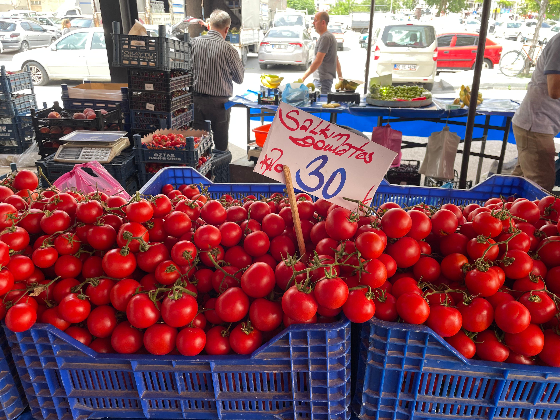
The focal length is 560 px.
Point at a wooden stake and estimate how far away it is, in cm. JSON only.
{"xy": [294, 210], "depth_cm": 139.5}
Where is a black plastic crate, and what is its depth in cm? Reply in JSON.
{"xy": [112, 167], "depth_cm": 251.6}
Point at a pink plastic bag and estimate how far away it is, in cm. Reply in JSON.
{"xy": [91, 180], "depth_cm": 197.8}
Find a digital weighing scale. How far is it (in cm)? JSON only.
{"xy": [92, 146], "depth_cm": 257.4}
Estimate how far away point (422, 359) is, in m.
1.275
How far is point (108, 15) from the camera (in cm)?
379.3
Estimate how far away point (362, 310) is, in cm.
125.9
